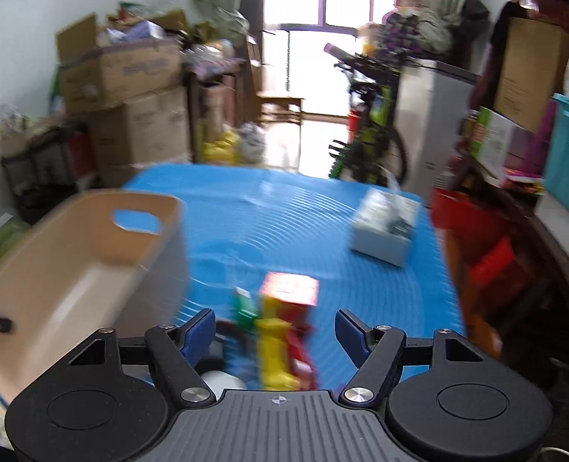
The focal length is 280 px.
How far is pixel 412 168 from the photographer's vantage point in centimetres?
139.2

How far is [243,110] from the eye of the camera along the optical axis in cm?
193.2

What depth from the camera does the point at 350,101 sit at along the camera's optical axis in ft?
9.103

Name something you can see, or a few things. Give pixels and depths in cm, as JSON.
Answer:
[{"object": "blue mat", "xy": [280, 220], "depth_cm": 47.3}, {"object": "bin", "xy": [76, 257], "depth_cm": 32.1}, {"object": "tissue box", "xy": [384, 231], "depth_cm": 37.0}, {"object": "red box", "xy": [292, 289], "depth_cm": 29.1}]

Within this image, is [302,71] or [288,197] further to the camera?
[302,71]

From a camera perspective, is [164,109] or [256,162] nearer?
[164,109]

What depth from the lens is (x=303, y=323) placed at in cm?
27.4

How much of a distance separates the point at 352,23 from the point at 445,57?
141.4cm

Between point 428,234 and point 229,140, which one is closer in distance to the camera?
point 428,234

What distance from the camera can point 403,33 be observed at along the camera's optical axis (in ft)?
4.700

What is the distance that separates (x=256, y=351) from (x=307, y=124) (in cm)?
281.5

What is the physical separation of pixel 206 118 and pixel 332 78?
6.361 ft

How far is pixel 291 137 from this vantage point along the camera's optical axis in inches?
88.66

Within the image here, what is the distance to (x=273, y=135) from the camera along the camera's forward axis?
7.336 feet

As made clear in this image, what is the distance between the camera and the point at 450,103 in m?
1.070

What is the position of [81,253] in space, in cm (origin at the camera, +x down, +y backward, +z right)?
(2.7, -32.9, -29.8)

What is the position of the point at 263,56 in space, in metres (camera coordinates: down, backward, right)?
(-1.470, -1.996, -0.164)

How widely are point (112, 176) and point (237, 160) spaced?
2.904 feet
